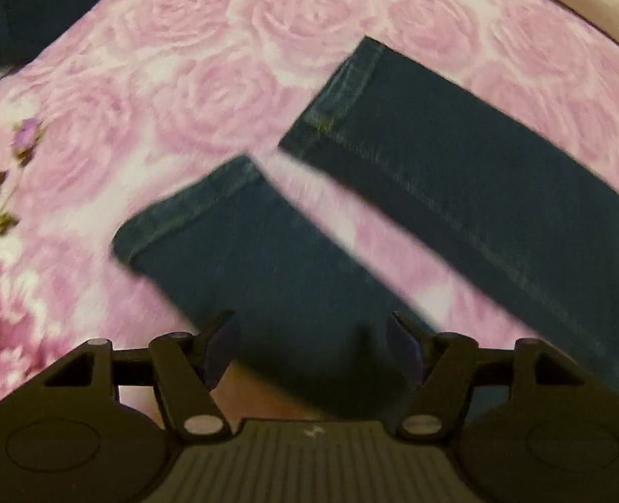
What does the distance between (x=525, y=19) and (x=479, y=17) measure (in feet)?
0.226

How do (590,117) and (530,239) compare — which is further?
(590,117)

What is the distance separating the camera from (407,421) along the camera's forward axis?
6.4 centimetres

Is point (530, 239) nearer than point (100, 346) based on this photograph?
No

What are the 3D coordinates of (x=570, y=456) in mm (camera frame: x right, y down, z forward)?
(44, 36, 45)

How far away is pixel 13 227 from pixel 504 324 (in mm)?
358

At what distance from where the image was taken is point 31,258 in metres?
0.211

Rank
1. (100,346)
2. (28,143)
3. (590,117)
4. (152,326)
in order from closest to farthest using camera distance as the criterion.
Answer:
(100,346), (152,326), (28,143), (590,117)

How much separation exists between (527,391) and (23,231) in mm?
299

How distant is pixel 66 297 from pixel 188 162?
12.4 cm

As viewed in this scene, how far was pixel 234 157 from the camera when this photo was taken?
9.38 inches

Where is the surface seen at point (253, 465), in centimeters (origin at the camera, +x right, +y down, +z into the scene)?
(-0.9, 3.5, 5.3)

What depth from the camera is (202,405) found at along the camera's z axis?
0.228 ft

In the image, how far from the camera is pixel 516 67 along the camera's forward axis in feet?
0.921

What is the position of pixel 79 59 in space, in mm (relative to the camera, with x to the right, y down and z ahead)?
(-208, -168, 256)

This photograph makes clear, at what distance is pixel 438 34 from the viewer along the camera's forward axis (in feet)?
0.922

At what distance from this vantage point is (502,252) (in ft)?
0.767

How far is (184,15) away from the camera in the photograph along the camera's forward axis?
0.271 metres

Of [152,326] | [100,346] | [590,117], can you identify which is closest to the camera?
[100,346]

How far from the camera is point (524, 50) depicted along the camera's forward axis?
288mm

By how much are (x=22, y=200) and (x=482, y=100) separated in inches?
14.63

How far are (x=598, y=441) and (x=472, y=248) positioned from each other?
199mm
